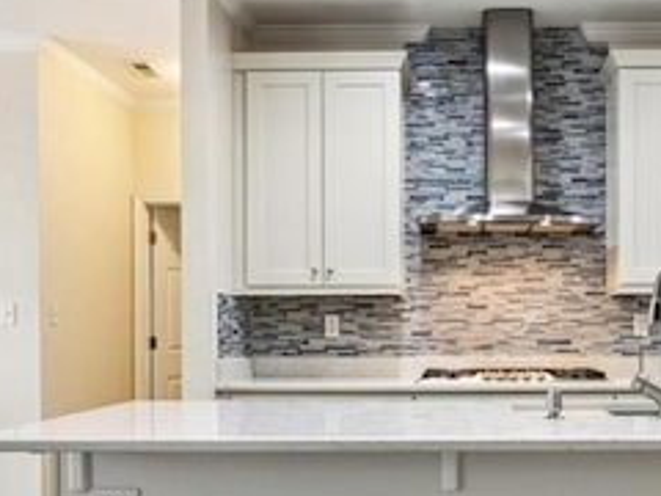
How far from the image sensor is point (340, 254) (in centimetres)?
450

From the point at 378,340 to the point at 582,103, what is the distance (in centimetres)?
164

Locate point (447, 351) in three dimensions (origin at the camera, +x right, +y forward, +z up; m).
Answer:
(0.62, 4.77, -0.55)

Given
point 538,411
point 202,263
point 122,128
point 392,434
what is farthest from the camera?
point 122,128

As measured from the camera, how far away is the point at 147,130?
665 centimetres

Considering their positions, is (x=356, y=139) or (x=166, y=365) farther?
(x=166, y=365)

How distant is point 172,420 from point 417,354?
2477 millimetres

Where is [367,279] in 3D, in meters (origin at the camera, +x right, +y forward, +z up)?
(0.19, 4.47, -0.16)

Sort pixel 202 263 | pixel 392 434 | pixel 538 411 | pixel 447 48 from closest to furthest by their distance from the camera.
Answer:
pixel 392 434, pixel 538 411, pixel 202 263, pixel 447 48

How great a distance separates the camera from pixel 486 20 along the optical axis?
4.63m

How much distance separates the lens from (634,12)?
178 inches

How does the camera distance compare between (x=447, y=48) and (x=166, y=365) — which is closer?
(x=447, y=48)

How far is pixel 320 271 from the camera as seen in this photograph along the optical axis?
14.8 feet

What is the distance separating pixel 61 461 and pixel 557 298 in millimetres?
2988

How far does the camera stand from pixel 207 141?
4.19 m

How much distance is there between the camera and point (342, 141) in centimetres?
452

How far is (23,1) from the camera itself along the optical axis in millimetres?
4756

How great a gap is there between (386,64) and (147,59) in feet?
5.87

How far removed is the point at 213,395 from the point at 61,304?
1755mm

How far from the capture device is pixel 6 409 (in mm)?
5189

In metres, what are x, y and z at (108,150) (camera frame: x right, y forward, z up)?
(-1.38, 6.25, 0.60)

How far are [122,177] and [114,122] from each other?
1.19ft
